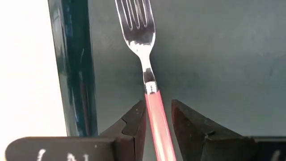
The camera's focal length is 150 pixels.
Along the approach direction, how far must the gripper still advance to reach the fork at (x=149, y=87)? Roughly 2 cm.
